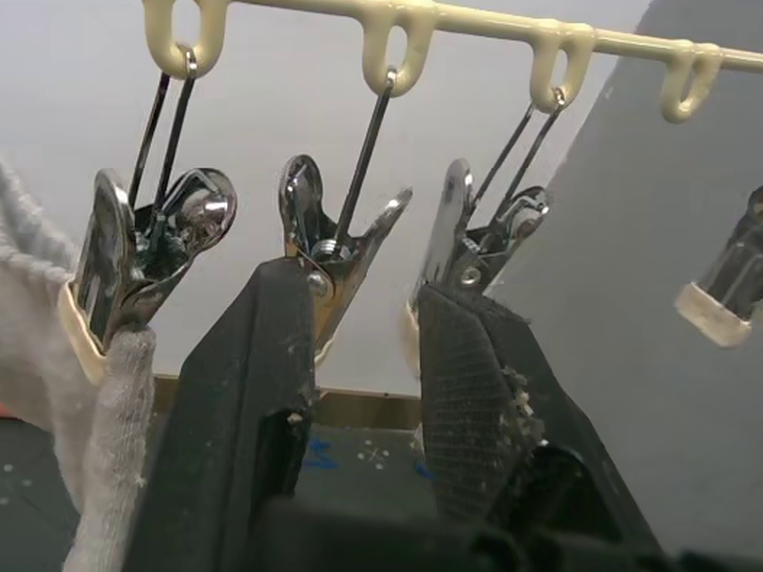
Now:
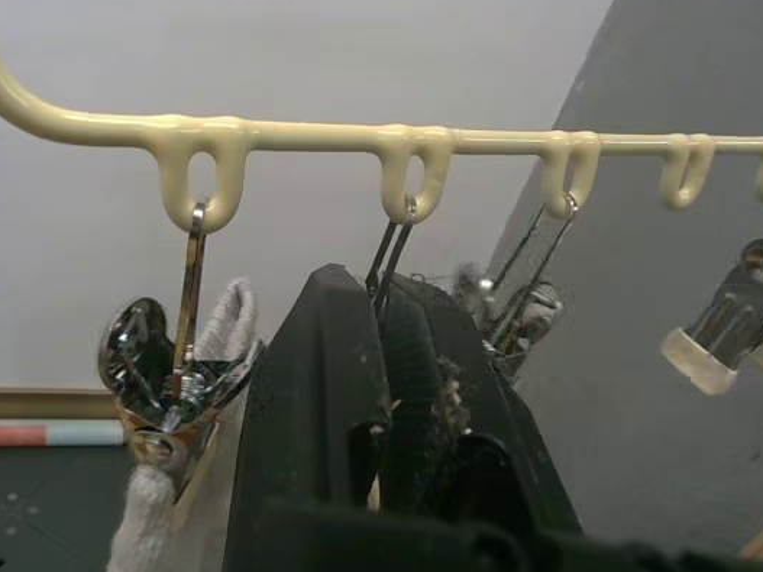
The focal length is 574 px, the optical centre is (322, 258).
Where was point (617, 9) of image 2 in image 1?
[654, 12]
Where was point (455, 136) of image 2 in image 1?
moved
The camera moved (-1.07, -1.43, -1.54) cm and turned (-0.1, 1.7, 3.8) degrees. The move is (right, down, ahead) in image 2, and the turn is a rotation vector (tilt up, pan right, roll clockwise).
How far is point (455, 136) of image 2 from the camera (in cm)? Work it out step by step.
Match in image 1: it moved, so can't triangulate
Estimated depth ≈ 13.0 cm
